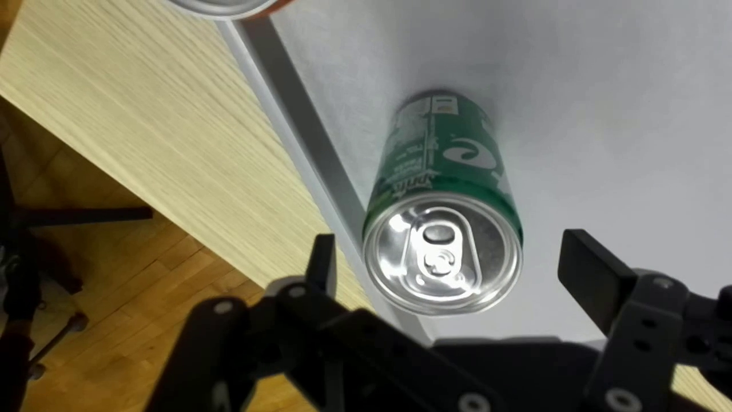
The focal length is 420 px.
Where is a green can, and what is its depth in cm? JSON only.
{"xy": [443, 235], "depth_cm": 13.8}
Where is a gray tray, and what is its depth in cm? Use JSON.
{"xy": [596, 76], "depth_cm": 20.3}
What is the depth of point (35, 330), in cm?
163.8
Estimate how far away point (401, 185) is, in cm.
14.1
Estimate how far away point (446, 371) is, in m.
0.076
